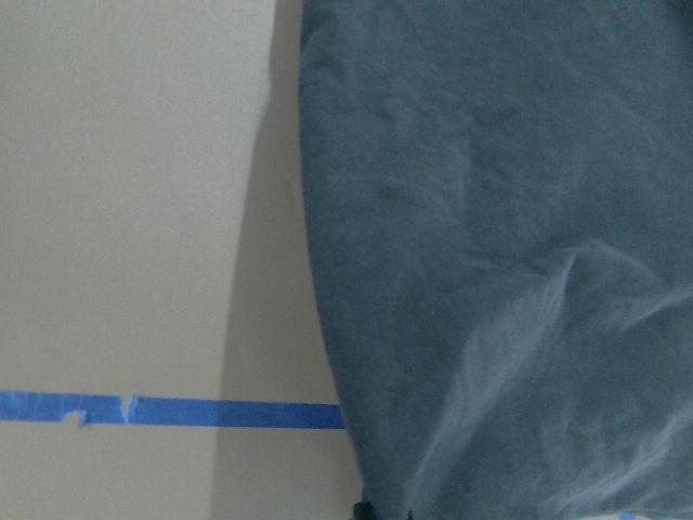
<question>depth from camera for point (518, 442)
Use cm.</question>
<answer>Around 21.0 cm.</answer>
<question>How much distance separates the camera from point (15, 244), in cm?</question>
<answer>Somewhere near 17.4 cm.</answer>
<question>Please report the distance between the lens and point (332, 339). Use cm.</question>
<answer>Around 18.0 cm.</answer>
<question>What's the distance to point (116, 94) from the camera position, in cm?</question>
<answer>Point (116, 94) sits about 18.5 cm away.</answer>
<question>For my depth test, please say which of point (146, 119) and point (390, 488) is the farther object.</question>
<answer>Point (146, 119) is the more distant one.</answer>
